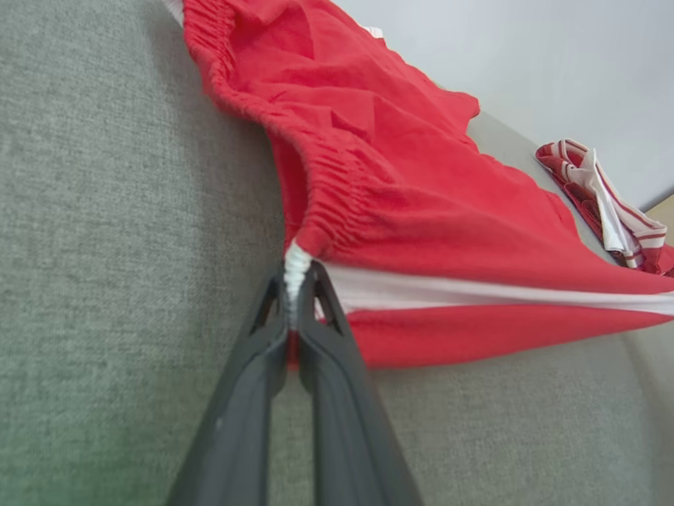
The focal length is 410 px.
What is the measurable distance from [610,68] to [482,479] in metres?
0.91

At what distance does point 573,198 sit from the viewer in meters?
0.46

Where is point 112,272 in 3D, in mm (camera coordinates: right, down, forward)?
(-59, 5, 100)

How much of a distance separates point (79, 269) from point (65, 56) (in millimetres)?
82

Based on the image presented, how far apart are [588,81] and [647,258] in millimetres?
559

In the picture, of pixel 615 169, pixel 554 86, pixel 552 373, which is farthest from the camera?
pixel 615 169

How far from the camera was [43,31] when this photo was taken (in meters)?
0.12

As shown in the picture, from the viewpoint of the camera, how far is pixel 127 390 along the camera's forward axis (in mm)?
91

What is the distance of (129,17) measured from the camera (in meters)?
0.16

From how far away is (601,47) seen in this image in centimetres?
75.3

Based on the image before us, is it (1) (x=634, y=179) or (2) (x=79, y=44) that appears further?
(1) (x=634, y=179)

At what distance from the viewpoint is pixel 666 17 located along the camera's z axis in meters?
0.74

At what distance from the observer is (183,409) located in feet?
0.32

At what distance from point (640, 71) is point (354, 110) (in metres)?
0.92

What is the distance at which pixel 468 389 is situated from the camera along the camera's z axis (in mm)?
176

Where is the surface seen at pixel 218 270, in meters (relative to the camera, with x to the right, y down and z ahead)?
(-0.037, 0.006, 0.122)

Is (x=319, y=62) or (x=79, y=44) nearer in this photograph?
(x=79, y=44)

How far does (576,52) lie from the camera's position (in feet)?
2.44

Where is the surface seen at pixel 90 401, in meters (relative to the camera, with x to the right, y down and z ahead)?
(-0.055, 0.034, 0.085)

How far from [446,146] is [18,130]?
0.20 metres

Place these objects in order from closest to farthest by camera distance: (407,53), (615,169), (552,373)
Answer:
(552,373) < (407,53) < (615,169)

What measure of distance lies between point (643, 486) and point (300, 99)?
0.909ft
